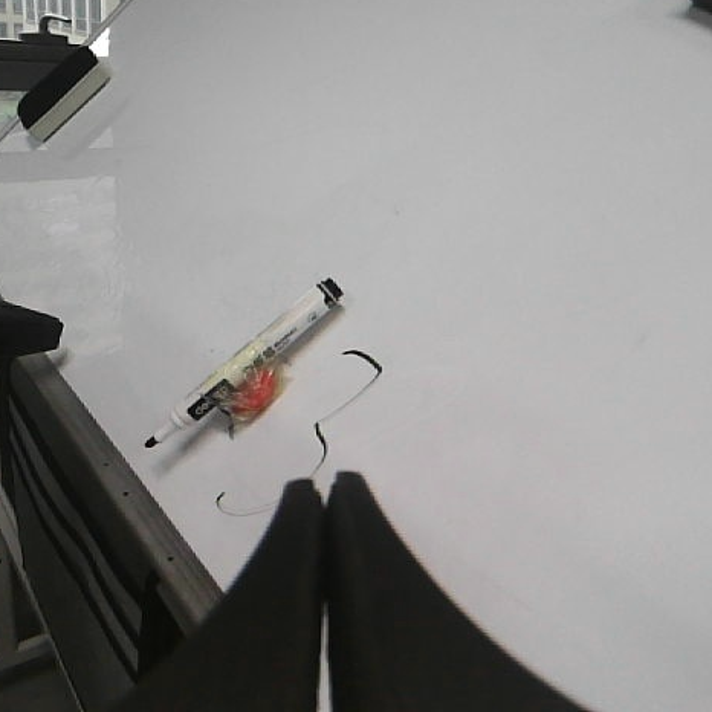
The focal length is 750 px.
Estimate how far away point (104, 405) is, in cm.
49.8
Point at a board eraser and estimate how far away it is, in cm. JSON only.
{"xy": [74, 81], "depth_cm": 81.1}
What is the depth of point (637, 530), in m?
0.281
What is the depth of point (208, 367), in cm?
46.4
